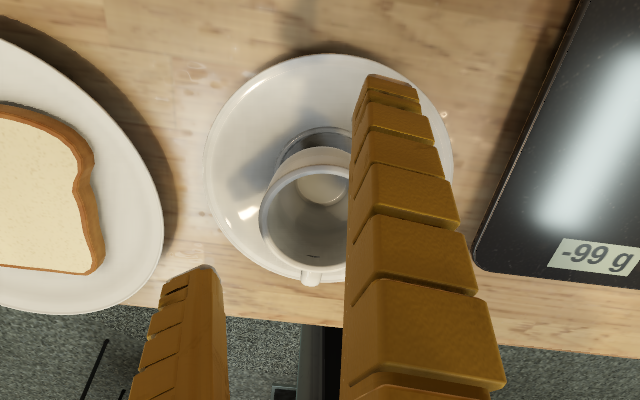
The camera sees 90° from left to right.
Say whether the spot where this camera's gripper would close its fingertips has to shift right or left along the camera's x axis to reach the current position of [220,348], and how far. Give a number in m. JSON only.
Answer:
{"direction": "left", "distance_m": 0.038}

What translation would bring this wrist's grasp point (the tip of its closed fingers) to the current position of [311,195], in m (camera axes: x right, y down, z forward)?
(-0.010, -0.024, 0.063)

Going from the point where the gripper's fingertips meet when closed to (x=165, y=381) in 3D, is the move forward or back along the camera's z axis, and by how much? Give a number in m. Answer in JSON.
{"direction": "back", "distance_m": 0.048}

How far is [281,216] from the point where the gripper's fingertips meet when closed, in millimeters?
51

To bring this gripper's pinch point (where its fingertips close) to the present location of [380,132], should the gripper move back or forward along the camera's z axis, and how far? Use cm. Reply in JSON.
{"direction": "back", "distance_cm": 6.3}

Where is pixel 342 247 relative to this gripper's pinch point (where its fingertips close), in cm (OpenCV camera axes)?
(0.8, 0.5, 3.7)

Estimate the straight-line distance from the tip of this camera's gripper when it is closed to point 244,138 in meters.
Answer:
0.09

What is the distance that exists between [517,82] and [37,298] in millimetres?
363

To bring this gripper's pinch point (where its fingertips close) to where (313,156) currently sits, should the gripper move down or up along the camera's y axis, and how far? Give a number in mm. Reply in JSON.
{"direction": "up", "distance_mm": 42}

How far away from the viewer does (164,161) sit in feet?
0.68

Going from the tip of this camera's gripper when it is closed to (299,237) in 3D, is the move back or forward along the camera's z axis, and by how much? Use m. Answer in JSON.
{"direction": "forward", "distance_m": 0.044}

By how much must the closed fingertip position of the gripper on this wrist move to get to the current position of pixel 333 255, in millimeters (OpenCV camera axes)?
(3, 9, 34)

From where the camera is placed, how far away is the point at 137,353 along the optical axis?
1691 millimetres

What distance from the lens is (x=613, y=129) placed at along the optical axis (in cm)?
17.6

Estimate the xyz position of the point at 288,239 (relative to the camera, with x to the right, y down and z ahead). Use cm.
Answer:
(-1.7, 2.2, 17.5)

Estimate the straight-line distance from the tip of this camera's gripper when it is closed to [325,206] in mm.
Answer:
67

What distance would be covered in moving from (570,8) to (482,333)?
0.20m

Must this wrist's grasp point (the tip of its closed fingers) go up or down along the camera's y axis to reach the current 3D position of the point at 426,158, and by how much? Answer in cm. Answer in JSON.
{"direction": "up", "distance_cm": 3.1}

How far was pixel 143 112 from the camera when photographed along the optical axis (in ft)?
0.63
